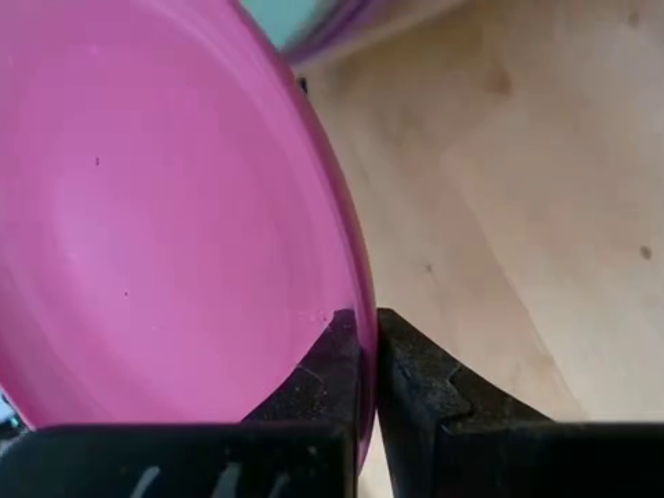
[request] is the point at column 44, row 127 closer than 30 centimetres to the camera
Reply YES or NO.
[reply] YES.
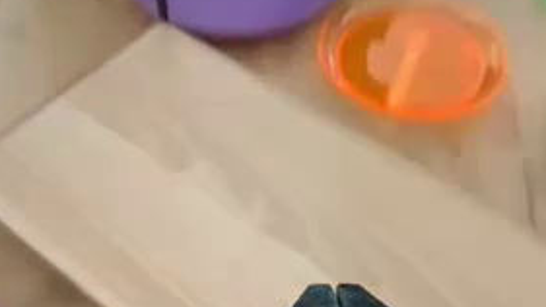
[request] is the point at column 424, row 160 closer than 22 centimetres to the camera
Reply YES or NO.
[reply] NO.
